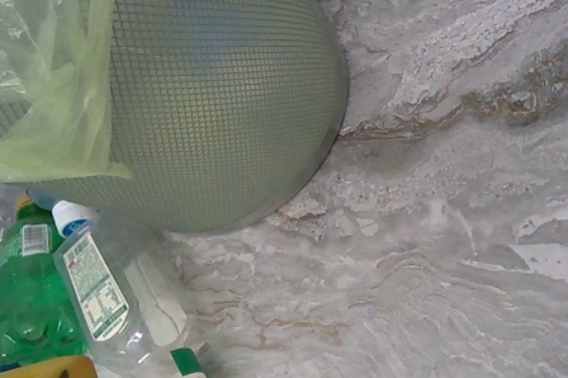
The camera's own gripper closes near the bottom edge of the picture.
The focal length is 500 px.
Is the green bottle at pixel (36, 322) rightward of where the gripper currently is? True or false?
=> False.
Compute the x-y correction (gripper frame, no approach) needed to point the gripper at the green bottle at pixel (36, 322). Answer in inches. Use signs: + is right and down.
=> [-7.9, 5.8]
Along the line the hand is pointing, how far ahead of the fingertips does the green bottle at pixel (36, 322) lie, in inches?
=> 7.5
